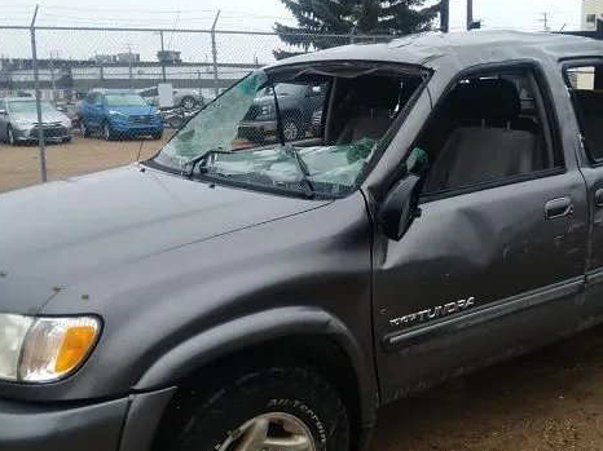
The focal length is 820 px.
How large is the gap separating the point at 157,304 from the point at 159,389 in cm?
26

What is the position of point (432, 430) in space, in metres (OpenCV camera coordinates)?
(0.64, 1.01, 3.94)

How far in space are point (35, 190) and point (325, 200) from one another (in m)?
1.45

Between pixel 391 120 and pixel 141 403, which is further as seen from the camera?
pixel 391 120

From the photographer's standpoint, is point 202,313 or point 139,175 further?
point 139,175

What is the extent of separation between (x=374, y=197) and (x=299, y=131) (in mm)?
1533

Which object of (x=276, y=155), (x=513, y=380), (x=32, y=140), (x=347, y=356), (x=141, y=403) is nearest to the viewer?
(x=141, y=403)

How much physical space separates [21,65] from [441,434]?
80.2ft

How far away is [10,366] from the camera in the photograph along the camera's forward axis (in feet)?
8.06

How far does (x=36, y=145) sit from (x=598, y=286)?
21.5 m

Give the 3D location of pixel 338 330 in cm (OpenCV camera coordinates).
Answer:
(13, 37, 290)

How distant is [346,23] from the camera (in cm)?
2926

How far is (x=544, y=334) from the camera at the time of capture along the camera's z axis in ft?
12.2

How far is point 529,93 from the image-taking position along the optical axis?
388 centimetres

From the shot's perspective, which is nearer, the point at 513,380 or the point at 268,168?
the point at 268,168

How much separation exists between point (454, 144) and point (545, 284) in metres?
0.78

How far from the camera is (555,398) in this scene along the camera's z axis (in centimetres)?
428

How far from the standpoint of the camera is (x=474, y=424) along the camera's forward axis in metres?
4.00

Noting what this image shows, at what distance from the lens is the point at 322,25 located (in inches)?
1170

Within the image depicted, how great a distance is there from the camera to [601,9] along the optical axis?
17.0m

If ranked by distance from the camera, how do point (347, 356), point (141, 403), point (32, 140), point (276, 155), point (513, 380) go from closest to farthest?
point (141, 403), point (347, 356), point (276, 155), point (513, 380), point (32, 140)

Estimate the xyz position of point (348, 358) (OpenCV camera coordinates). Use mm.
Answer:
(176, 495, 3012)

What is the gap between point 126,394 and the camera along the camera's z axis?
2435 millimetres
